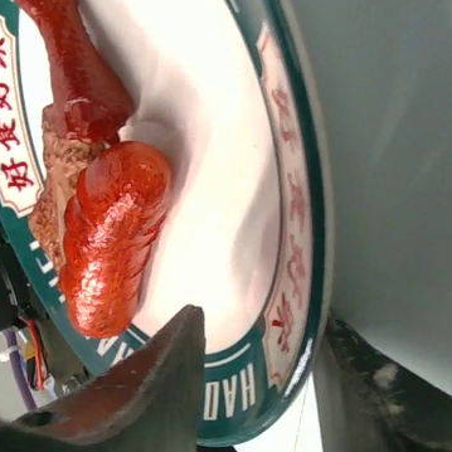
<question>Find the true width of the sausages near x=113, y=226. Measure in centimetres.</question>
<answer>2.8 cm</answer>
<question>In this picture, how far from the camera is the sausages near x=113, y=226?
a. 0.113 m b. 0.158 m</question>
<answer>b. 0.158 m</answer>
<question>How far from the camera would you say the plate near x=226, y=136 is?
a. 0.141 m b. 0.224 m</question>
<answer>a. 0.141 m</answer>
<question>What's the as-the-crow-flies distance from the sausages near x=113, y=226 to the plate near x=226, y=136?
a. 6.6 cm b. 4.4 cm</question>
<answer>b. 4.4 cm</answer>
